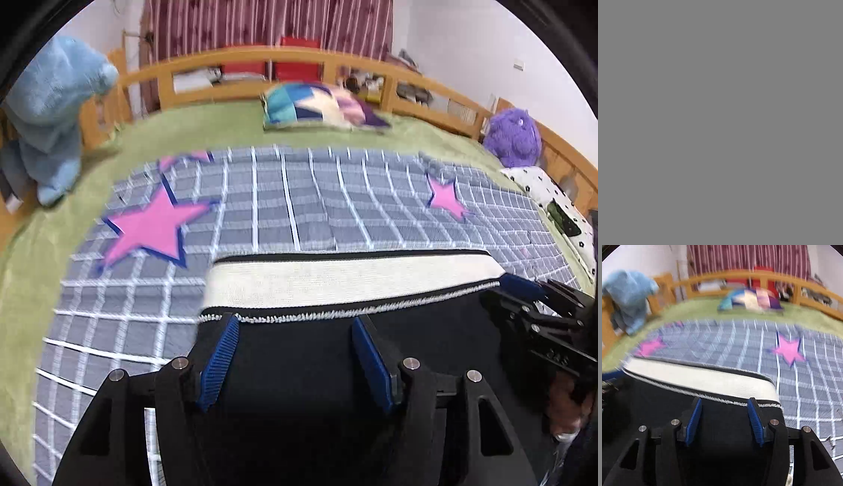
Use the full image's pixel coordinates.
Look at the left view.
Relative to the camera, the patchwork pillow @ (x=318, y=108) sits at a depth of 509 mm.
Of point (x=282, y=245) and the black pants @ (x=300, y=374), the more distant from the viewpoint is point (x=282, y=245).
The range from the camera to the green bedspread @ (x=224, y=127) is 522 mm.
